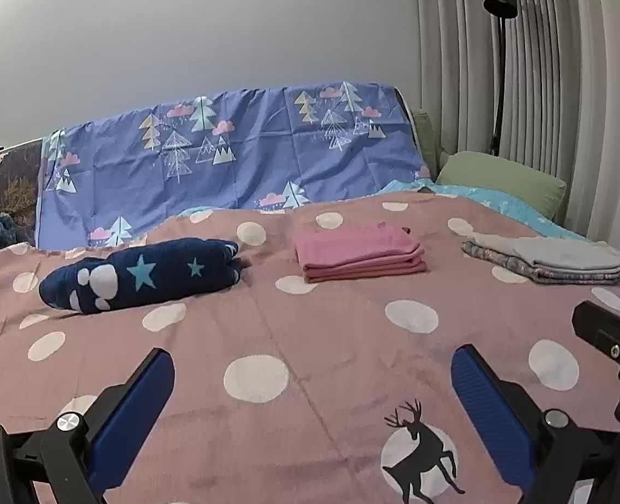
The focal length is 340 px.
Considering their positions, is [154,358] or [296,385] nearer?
[154,358]

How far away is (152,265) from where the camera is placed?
1.619 feet

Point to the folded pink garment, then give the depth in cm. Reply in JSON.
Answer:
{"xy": [360, 255], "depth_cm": 51.6}

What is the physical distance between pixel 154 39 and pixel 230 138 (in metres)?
0.585

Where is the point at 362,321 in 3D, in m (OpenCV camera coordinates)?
(0.063, 0.083, 0.395)

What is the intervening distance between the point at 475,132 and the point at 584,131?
55.3 centimetres

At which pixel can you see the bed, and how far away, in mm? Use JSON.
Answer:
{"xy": [264, 445], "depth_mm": 251}

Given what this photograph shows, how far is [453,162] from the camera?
127.6cm

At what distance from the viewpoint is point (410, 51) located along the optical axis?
145.4 cm

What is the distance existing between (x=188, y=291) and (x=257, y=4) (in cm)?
129.7

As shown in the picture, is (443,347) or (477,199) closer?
(443,347)

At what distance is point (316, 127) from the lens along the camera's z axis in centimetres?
121.4

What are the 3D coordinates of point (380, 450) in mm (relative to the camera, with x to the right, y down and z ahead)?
(59, 166, 241)

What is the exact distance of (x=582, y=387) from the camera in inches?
9.68

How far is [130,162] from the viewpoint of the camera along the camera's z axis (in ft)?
3.334

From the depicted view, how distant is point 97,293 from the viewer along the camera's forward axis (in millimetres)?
486

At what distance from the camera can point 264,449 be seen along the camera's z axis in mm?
247

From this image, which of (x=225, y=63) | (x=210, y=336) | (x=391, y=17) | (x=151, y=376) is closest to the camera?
(x=151, y=376)

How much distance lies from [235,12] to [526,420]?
154.0 cm
